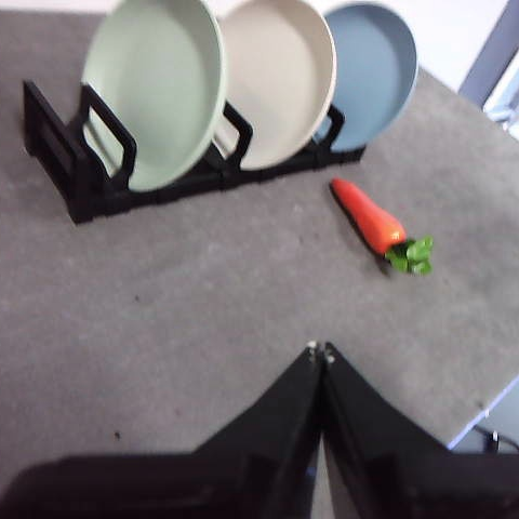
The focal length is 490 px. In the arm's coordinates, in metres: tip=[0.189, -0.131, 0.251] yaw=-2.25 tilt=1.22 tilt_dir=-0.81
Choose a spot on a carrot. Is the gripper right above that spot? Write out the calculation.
Carrot: at (383, 231)
Where the gripper would land: below the picture
Gap right in the picture ≈ 0.145 m
Gap up in the picture ≈ 0.356 m
Picture right, in the arm's axes = (cos(yaw), sin(yaw)) = (cos(-2.25), sin(-2.25)) = (-0.628, -0.778)
Picture up, in the arm's axes = (-sin(yaw), cos(yaw)) = (0.778, -0.628)
Move = gap right × picture right + gap up × picture up = 0.145 × (-0.628, -0.778) + 0.356 × (0.778, -0.628) = (0.186, -0.336) m
Target = tip + move = (0.189, -0.131) + (0.186, -0.336) = (0.375, -0.467) m
Distance to move = √(0.186² + (-0.336)²) = 0.384 m
Lined up (within 0.02 m)? 0.384 ≥ 0.02, so no
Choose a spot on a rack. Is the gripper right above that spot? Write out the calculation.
Rack: at (92, 194)
Where the gripper would land: below the picture
Gap right in the picture ≈ -0.151 m
Gap up in the picture ≈ 0.301 m
Picture right, in the arm's axes = (cos(yaw), sin(yaw)) = (cos(-2.25), sin(-2.25)) = (-0.628, -0.778)
Picture up, in the arm's axes = (-sin(yaw), cos(yaw)) = (0.778, -0.628)
Move = gap right × picture right + gap up × picture up = -0.151 × (-0.628, -0.778) + 0.301 × (0.778, -0.628) = (0.329, -0.072) m
Target = tip + move = (0.189, -0.131) + (0.329, -0.072) = (0.518, -0.203) m
Distance to move = √(0.329² + (-0.072)²) = 0.337 m
Lined up (within 0.02 m)? 0.337 ≥ 0.02, so no
